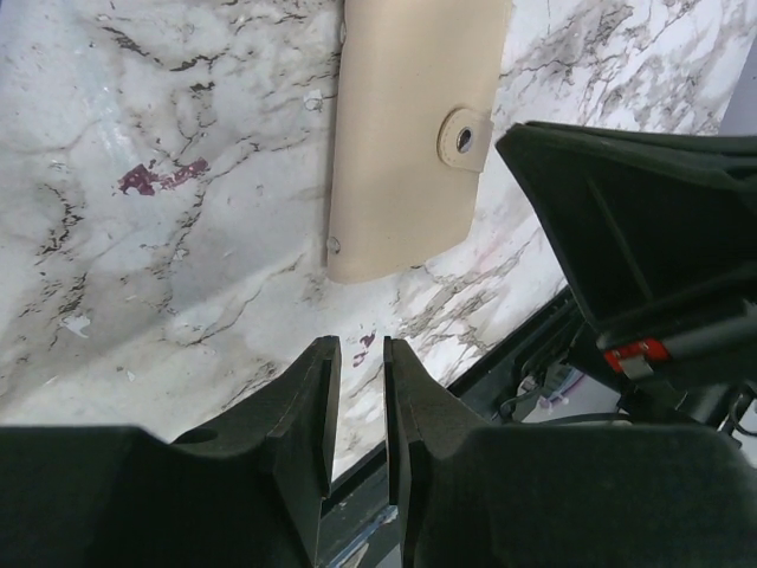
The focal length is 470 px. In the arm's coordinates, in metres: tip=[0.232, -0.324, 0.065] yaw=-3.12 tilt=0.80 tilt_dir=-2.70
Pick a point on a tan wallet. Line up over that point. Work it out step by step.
Tan wallet: pixel (419, 76)
Going straight down, the gripper lands at: (276, 287)
Error right in the picture ≈ 0.054 m
Error up in the picture ≈ 0.072 m
Picture right, in the arm's axes = (cos(yaw), sin(yaw)) = (cos(-3.12), sin(-3.12)) = (-1.000, -0.022)
Picture up, in the arm's axes = (-sin(yaw), cos(yaw)) = (0.022, -1.000)
Move = error right · picture right + error up · picture up = 0.054 · (-1.000, -0.022) + 0.072 · (0.022, -1.000) = (-0.052, -0.073) m
Target = tip + move = (0.232, -0.324) + (-0.052, -0.073) = (0.180, -0.397) m
Distance to move = √((-0.052)² + (-0.073)²) = 0.090 m
Lined up to begin with (within 0.02 m)? 0.090 ≥ 0.02, so no
